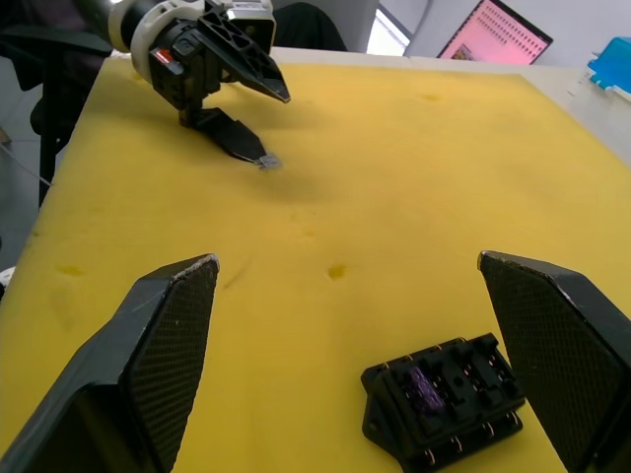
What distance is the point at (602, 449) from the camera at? 6.3 cm
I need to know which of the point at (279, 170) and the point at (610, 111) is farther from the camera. the point at (610, 111)
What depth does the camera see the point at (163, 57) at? 26.6 cm
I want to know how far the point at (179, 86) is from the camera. 27.7 cm
